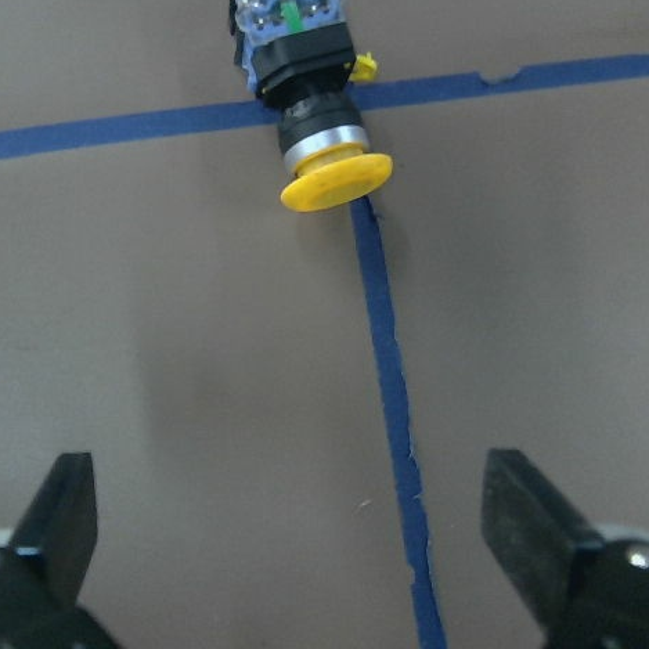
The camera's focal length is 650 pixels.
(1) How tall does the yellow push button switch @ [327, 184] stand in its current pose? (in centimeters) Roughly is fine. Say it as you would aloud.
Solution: Four centimetres
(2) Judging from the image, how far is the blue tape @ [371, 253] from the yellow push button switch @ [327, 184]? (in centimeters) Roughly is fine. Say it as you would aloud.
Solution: Four centimetres
